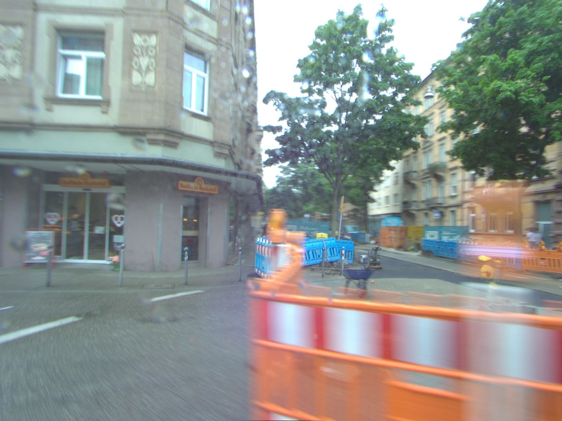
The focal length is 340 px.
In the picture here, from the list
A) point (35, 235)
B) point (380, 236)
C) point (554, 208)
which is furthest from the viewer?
point (380, 236)

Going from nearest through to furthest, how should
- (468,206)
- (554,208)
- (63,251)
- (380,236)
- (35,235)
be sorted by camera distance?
1. (35,235)
2. (63,251)
3. (554,208)
4. (468,206)
5. (380,236)

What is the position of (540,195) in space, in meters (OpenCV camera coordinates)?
(17.40, -0.98, 23.13)

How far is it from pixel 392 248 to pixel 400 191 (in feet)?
58.8

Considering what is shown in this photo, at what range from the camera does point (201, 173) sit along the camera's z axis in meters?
10.7

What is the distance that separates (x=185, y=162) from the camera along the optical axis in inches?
446

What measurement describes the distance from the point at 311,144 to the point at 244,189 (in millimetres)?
3770

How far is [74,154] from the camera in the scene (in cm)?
1058

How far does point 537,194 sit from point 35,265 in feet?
92.6

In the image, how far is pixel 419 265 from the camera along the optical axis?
17214 millimetres

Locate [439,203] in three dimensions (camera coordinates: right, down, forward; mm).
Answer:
(16824, -708, 36623)

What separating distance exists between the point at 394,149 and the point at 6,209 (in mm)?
17232

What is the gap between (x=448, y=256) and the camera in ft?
69.1

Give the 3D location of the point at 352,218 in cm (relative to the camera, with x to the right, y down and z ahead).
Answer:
(1529, 173, 7368)

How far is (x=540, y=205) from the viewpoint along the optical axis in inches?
921

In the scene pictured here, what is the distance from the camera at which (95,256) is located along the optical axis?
1294 centimetres

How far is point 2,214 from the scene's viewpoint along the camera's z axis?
10.3 meters

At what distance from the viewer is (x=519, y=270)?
15.7 m

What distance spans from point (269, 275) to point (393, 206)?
44.3 m

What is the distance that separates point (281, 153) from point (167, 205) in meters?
7.88

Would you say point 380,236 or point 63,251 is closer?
point 63,251

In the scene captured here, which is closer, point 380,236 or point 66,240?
point 66,240

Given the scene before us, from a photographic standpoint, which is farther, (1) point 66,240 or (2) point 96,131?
(1) point 66,240
